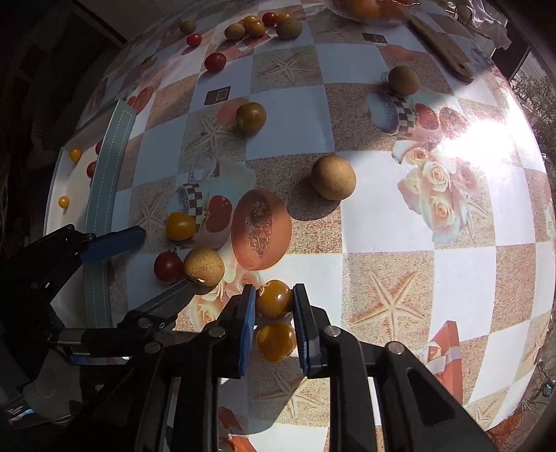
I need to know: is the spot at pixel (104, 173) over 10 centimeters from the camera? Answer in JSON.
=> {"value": true}
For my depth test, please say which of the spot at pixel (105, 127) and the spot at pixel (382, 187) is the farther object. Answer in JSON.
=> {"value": "spot at pixel (105, 127)"}
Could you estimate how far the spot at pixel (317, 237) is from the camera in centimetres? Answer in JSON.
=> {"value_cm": 12.8}
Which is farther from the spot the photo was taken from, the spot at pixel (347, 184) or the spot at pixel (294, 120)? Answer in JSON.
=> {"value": "spot at pixel (294, 120)"}
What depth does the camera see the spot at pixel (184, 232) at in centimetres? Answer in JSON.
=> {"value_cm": 13.9}
